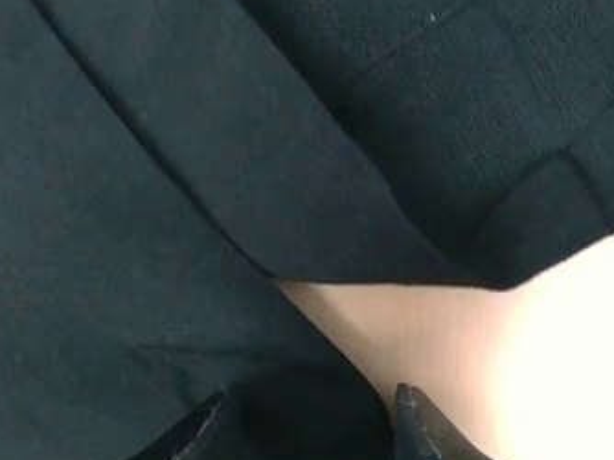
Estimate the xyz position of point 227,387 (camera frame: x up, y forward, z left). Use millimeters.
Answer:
(-31, 144, 16)

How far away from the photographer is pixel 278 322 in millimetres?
136

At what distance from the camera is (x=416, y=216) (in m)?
0.132

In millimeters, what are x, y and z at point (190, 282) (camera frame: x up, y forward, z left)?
(-10, 137, 22)

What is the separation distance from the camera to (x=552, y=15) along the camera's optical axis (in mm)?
124

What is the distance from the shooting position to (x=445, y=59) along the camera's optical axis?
0.127 metres

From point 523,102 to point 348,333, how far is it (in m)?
0.053

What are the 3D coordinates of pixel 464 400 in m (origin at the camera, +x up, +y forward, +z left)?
(-0.034, 0.142, -0.031)

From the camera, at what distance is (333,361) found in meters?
0.138

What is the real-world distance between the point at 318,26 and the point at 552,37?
3.9 centimetres

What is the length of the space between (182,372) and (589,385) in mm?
80

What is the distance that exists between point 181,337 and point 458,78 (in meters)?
0.069

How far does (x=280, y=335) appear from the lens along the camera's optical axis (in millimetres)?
137

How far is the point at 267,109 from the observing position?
5.12 inches

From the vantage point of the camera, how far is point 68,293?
14.1cm

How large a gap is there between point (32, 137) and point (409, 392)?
0.272 ft

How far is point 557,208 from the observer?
128 millimetres

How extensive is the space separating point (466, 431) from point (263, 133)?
0.070 m
